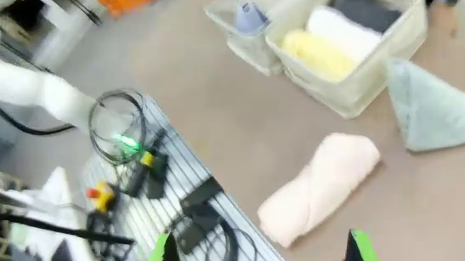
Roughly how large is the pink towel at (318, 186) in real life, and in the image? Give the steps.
Physical size ≈ 23.7 cm
Edge pixels: (270, 237), (365, 137)
Size in pixels = sqrt((365 - 270)^2 + (237 - 137)^2) = 138 px
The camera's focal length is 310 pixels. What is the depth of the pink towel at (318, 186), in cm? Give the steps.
Distance from the camera = focal length * physical size / size in pixels = 310 * 23.7 / 138 = 53.2 cm
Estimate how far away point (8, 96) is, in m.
0.655
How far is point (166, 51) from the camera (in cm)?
95.8
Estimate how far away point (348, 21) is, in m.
0.605
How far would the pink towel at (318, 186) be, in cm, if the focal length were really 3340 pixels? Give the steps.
Distance from the camera = focal length * physical size / size in pixels = 3340 * 23.7 / 138 = 573.6 cm
